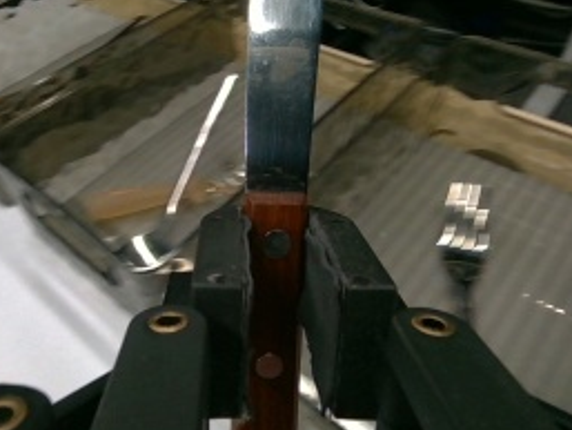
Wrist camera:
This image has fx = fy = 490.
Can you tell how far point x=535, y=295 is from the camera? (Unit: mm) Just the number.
286
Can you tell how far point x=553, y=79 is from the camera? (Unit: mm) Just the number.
317
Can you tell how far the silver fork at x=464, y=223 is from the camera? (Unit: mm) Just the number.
317
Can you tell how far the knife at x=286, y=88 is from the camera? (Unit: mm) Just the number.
85
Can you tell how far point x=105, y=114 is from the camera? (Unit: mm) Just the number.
354
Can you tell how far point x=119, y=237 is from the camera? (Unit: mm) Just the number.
314
